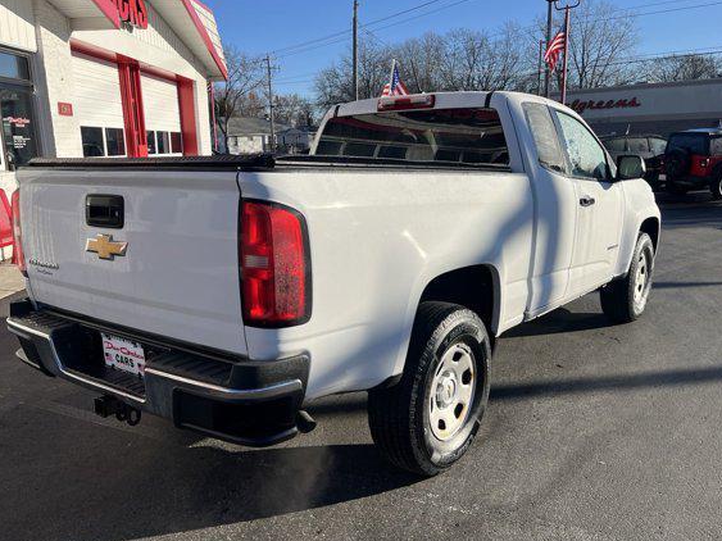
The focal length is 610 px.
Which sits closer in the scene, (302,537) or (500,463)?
(302,537)

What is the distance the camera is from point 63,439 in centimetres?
361

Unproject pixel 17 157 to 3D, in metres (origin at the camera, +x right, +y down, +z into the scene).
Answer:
(-5.50, -1.81, 9.70)

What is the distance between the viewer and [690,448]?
349cm

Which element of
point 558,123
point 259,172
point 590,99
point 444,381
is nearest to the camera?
point 259,172

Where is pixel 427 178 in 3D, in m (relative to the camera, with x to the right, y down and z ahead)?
(0.31, -0.43, 2.91)

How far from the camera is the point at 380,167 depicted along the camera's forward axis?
2.66 m

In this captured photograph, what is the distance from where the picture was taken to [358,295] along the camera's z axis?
8.33 ft

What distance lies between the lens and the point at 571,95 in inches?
1683

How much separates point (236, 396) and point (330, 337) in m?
0.44

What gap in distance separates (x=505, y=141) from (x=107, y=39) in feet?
38.6

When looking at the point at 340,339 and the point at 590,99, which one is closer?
the point at 340,339

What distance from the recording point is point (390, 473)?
3.22 meters

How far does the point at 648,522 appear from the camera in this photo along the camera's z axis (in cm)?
279

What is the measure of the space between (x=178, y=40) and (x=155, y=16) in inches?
59.1

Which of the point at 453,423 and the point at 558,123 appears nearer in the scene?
the point at 453,423

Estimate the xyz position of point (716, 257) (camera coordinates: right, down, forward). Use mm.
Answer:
(5437, -204, 9496)

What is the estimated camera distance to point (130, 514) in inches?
112

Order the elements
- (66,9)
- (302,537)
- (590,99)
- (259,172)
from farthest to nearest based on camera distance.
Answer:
(590,99)
(66,9)
(302,537)
(259,172)

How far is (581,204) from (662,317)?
2414mm

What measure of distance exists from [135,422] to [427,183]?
1834mm

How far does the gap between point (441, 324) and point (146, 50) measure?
47.5 feet

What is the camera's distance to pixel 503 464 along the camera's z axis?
130 inches
